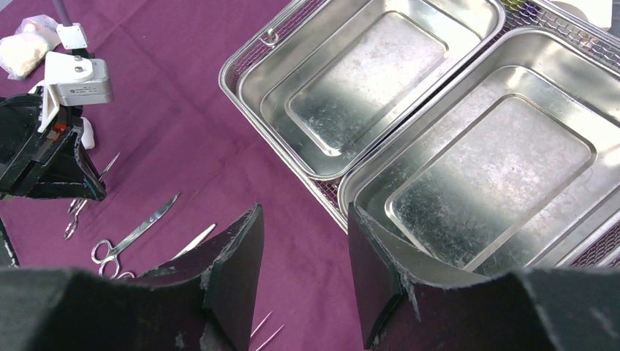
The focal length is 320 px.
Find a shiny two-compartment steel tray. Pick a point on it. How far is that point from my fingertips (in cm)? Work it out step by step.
Where the fingertips would meet: at (305, 212), depth ≈ 15.0 cm
Shiny two-compartment steel tray: at (489, 180), depth ≈ 28.7 cm
Ahead = object depth - fingertip depth = 28.7 - 15.0 = 13.7 cm
Right of the fingertips ≈ 16.7 cm
Down from the fingertips ≈ -1.3 cm
Distance = sqrt(ahead^2 + right^2 + down^2) = sqrt(13.7^2 + 16.7^2 + (-1.3)^2) = 21.6 cm
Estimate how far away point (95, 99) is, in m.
0.278
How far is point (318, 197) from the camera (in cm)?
26.2
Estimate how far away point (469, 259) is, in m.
0.275
